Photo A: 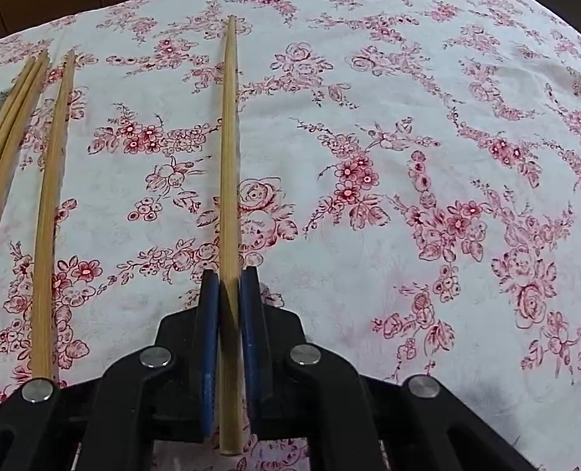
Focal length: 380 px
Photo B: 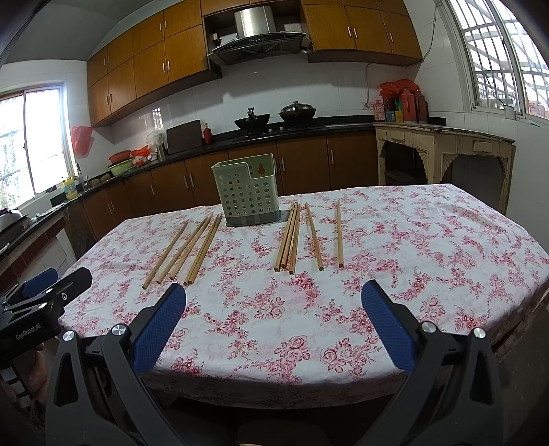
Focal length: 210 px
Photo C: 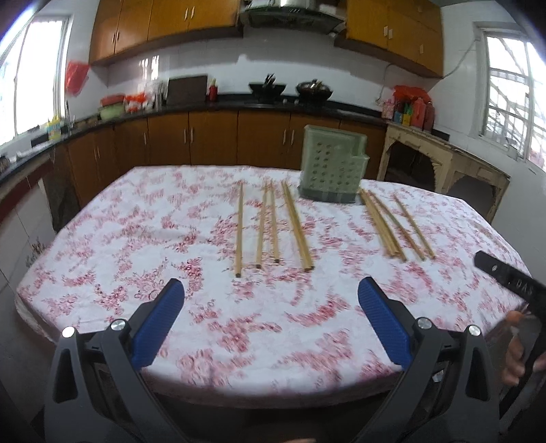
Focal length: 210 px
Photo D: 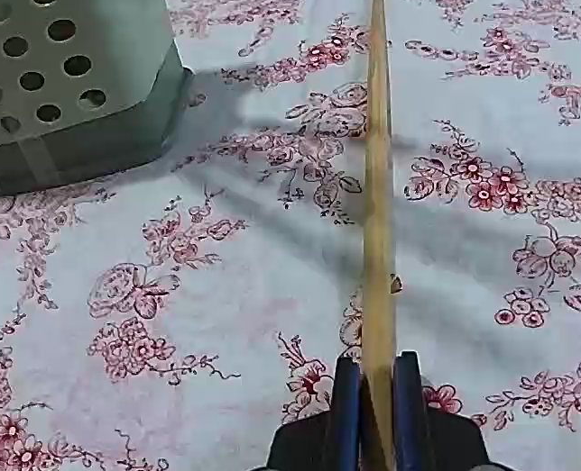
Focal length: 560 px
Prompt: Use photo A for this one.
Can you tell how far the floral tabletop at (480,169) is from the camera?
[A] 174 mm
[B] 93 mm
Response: A

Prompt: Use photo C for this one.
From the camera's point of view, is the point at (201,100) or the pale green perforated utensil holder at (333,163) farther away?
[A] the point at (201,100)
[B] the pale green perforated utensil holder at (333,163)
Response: A

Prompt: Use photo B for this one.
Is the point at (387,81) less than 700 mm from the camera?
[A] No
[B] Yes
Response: A

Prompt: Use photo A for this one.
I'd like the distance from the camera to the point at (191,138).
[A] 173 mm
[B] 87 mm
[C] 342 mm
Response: A

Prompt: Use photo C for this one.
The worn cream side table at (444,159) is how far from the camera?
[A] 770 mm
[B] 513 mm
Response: A

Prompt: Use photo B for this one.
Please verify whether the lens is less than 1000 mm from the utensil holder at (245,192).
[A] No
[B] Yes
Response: B

